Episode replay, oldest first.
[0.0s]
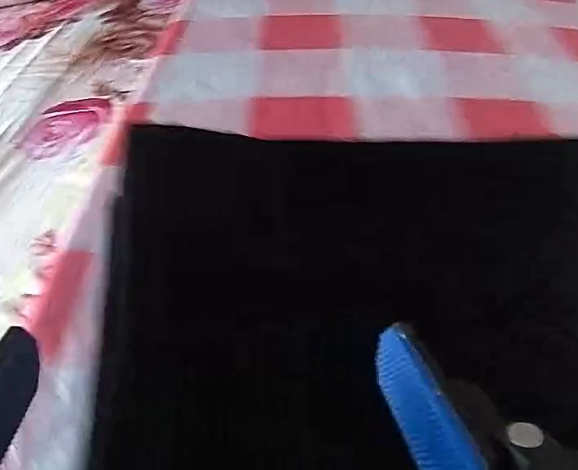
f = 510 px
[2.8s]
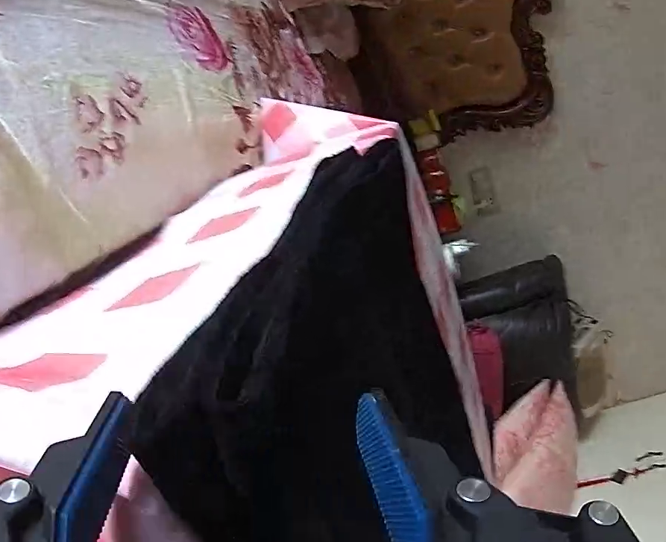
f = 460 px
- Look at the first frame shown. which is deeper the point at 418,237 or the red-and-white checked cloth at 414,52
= red-and-white checked cloth at 414,52
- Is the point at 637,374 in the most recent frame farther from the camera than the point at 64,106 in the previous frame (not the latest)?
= Yes.
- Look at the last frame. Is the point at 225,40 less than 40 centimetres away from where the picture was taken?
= No.
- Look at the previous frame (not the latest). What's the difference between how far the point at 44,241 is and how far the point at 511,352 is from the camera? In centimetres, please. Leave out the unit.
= 32.4
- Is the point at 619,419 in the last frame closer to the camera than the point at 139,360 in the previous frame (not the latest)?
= No.
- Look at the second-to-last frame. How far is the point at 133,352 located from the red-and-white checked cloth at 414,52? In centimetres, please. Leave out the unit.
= 27.5
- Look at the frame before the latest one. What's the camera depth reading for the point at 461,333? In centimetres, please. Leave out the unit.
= 19.4
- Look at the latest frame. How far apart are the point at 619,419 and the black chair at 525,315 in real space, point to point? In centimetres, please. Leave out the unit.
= 85.5
